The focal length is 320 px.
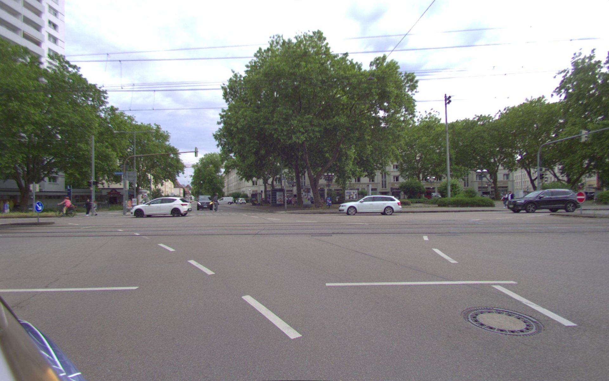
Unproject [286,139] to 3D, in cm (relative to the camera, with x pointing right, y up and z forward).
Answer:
(-126, 473, 3088)

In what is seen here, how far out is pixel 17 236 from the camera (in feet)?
42.4

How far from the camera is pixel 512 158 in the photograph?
69.9 m

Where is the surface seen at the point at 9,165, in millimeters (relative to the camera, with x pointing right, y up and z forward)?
(-32854, 2610, 35747)

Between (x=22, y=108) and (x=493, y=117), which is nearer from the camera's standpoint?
(x=22, y=108)

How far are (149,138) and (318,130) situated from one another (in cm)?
4900

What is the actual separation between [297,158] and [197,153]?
17.3 meters

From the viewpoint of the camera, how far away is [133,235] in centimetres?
1214

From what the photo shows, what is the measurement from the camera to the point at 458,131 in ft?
204

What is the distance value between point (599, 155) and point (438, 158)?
21.3 m

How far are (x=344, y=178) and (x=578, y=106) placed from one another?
3619cm

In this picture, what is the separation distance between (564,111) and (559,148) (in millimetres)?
7043

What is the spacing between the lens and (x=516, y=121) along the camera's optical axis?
5765 cm

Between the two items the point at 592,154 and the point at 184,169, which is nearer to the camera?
the point at 592,154

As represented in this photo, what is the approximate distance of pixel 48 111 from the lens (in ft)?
143

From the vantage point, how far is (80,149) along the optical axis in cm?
3841

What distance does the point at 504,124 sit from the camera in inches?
2324

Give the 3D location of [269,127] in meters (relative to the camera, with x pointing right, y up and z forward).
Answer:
(-2.94, 5.82, 30.39)

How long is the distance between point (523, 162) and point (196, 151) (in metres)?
68.1

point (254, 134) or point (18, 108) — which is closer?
point (254, 134)

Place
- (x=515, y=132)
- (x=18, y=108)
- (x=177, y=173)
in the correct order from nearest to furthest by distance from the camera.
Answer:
(x=18, y=108), (x=515, y=132), (x=177, y=173)

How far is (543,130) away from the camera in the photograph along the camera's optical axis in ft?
179

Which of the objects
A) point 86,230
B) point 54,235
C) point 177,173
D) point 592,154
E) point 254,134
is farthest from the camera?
point 177,173
